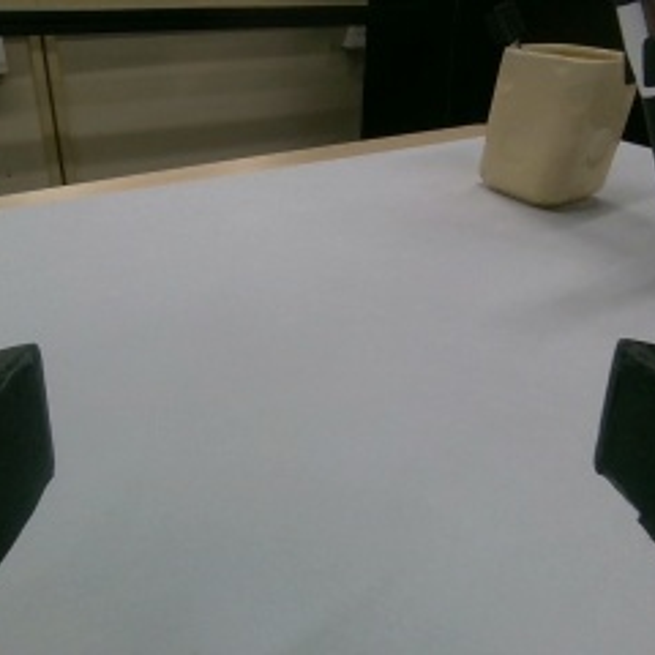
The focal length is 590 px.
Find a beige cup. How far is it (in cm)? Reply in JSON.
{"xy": [563, 94], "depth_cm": 41.9}
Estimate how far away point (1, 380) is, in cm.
7.9
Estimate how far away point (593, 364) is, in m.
0.288
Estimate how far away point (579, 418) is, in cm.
25.3
